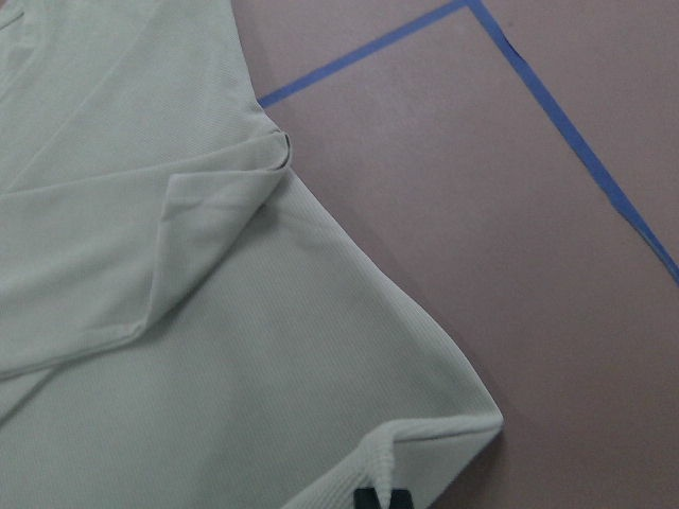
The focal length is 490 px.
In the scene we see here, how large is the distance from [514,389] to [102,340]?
26.6 centimetres

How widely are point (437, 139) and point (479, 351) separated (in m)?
0.145

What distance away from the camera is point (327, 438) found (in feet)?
0.941

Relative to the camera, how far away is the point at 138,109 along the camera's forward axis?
39.2 centimetres

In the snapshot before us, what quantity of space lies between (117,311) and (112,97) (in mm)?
182

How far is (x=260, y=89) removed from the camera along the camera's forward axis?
1.241ft

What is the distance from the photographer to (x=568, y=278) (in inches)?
11.40

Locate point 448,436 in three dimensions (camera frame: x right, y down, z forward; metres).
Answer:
(0.053, 0.090, 0.241)

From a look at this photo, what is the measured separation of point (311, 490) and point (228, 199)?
22.2cm

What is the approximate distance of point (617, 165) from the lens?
305 mm

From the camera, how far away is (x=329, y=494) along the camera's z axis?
0.172m

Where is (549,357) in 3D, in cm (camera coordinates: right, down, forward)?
(11.8, 5.9, 27.7)

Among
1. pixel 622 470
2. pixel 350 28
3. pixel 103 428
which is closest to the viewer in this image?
pixel 622 470

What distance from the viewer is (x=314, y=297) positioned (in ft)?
1.037

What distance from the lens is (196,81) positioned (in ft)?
1.285

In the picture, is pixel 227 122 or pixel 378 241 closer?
pixel 378 241

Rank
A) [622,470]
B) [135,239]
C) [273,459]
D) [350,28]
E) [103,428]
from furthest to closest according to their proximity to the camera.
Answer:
1. [350,28]
2. [135,239]
3. [103,428]
4. [273,459]
5. [622,470]

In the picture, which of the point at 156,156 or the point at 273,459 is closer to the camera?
the point at 273,459

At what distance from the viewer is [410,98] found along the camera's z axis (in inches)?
13.80

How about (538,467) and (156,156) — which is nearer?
(538,467)

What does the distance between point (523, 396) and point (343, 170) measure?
0.602ft

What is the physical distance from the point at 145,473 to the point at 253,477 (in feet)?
0.217

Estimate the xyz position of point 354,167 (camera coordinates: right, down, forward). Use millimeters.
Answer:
(10, -60, 341)
